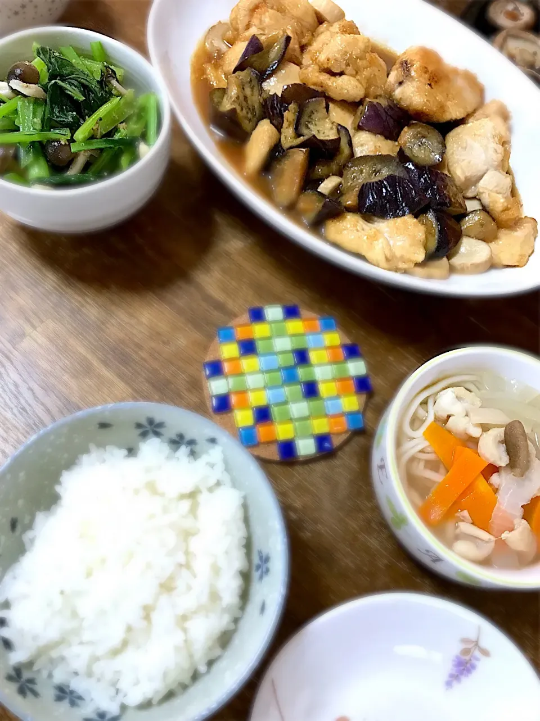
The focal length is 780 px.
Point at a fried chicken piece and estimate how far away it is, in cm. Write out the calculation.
Location: (381, 240)
Opposite edges: (325, 228), (424, 249)
Size in pixels = √((424 - 325)² + (249 - 228)²) = 101 px
Real size ≈ 5.8 cm
Distance from the camera = focal length · real size / size in pixels = 780 · 5.8 / 101 = 44.8 cm
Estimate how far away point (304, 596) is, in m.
0.397
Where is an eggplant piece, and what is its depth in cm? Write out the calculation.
Location: (379, 187)
Opposite edges: (343, 175), (422, 202)
Size in pixels = √((422 - 343)² + (202 - 175)²) = 83 px
Real size ≈ 4.9 cm
Distance from the camera = focal length · real size / size in pixels = 780 · 4.9 / 83 = 46.0 cm
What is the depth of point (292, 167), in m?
0.461
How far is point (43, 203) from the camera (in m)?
0.401
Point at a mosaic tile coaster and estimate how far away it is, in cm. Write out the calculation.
Location: (287, 382)
Opposite edges: (210, 347), (363, 420)
Size in pixels = √((363 - 210)² + (420 - 347)²) = 170 px
Real size ≈ 9.5 cm
Distance from the camera = focal length · real size / size in pixels = 780 · 9.5 / 170 = 43.6 cm
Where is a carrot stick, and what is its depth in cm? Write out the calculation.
Location: (452, 486)
Opposite edges: (425, 521), (477, 453)
Size in pixels = √((477 - 425)² + (521 - 453)²) = 86 px
Real size ≈ 4.2 cm
Distance from the camera = focal length · real size / size in pixels = 780 · 4.2 / 86 = 38.1 cm
